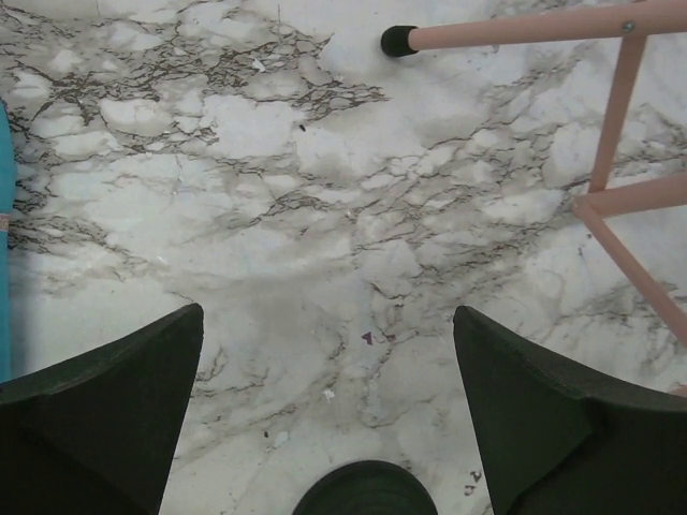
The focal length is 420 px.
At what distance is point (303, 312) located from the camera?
27.9cm

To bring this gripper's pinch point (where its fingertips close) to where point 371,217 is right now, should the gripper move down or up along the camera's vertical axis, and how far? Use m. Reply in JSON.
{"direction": "up", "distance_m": 0.050}

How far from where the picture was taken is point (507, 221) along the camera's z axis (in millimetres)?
324

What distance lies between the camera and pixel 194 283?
0.855ft

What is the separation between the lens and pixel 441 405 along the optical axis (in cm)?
30.5

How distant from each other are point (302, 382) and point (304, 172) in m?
0.14

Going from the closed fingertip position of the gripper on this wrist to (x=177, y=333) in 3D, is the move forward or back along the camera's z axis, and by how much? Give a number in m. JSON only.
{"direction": "back", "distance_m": 0.023}

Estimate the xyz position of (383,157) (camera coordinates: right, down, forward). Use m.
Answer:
(0.026, -0.075, 0.298)

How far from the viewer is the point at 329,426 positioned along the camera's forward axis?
0.923 ft

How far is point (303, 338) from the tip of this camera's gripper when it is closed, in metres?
0.14

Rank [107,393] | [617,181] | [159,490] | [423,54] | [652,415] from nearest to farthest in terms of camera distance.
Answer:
[652,415], [107,393], [159,490], [423,54], [617,181]

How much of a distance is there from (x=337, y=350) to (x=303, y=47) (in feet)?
0.68

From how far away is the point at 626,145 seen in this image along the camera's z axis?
360 mm

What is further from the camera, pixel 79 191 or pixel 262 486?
pixel 262 486

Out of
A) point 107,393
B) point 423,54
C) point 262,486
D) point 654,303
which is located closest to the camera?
point 107,393

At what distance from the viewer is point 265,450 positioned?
0.884 feet

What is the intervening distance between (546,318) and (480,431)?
240 mm

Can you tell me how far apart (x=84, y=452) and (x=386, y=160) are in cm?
25.5

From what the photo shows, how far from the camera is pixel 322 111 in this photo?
0.939 feet

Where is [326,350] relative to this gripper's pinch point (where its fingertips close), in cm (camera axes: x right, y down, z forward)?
(-0.7, 4.0, 13.3)

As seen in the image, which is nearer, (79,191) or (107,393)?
(107,393)

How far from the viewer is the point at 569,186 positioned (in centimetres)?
34.1

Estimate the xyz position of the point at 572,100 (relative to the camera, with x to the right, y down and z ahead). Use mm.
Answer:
(187, -135, 345)

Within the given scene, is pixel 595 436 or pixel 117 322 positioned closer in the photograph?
pixel 595 436

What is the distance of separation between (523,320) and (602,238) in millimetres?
85

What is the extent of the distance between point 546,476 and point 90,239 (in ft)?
0.84

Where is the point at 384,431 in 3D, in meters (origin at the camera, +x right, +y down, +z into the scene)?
(0.026, 0.118, 0.292)
